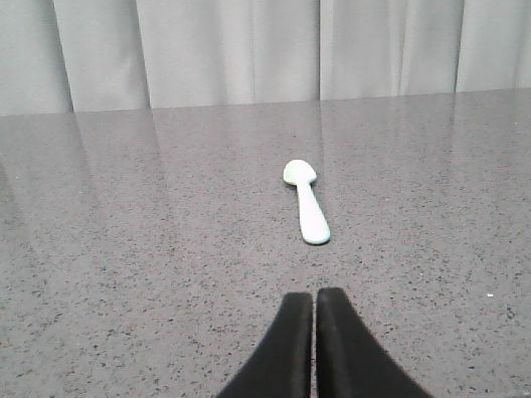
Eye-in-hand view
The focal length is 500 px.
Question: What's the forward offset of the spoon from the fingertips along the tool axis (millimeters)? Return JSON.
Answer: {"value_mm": 363}

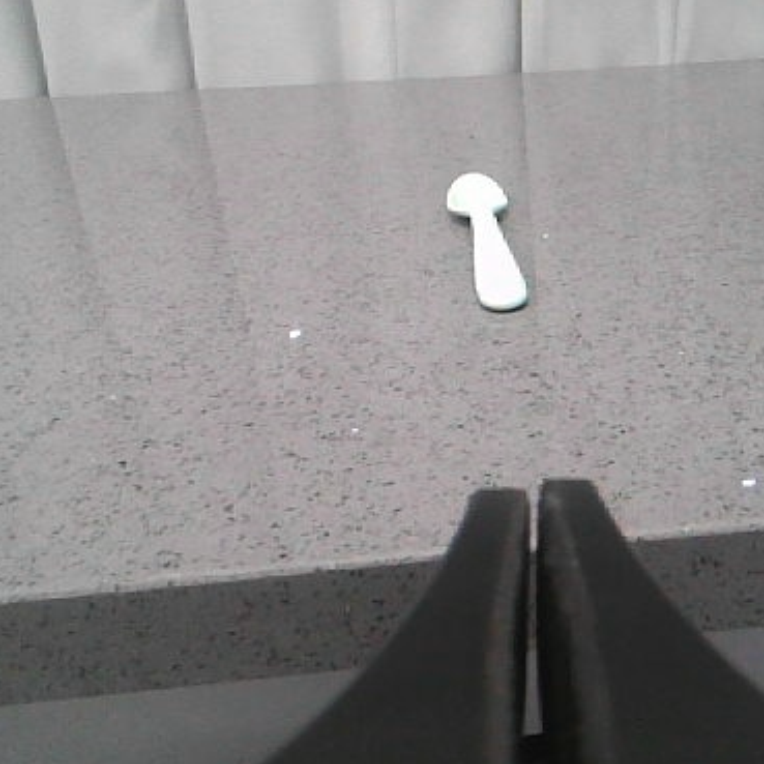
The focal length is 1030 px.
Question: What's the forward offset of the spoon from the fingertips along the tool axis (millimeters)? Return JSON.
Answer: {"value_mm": 429}

